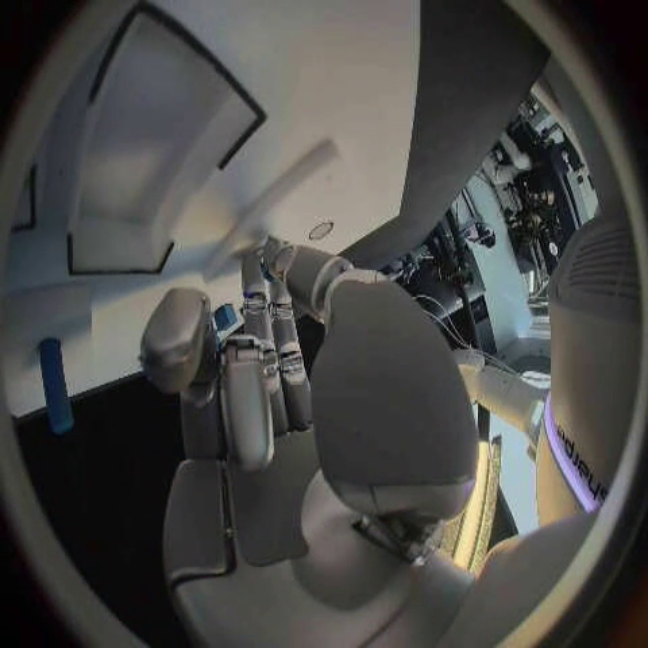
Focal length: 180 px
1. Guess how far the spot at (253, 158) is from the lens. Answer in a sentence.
The camera's distance to the spot at (253, 158) comes out to 0.062 meters.
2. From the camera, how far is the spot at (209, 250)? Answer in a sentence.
Looking through the camera, the spot at (209, 250) is about 0.097 meters away.
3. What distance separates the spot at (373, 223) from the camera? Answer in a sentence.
In this image, the depth of the spot at (373, 223) is roughly 0.194 meters.
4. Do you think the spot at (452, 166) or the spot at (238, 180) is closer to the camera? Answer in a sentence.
Checking the spot at (452, 166) against the spot at (238, 180), the one with less depth is the spot at (238, 180).
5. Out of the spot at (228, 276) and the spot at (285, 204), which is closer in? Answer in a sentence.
Out of the spot at (228, 276) and the spot at (285, 204), closest to the camera is the spot at (285, 204).
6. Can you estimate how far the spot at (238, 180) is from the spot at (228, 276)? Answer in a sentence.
The Euclidean distance from the spot at (228, 276) to the spot at (238, 180) measures 0.074 meters.
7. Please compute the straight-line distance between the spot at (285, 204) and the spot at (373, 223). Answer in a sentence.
distance from the spot at (285, 204) to the spot at (373, 223) is roughly 0.137 meters
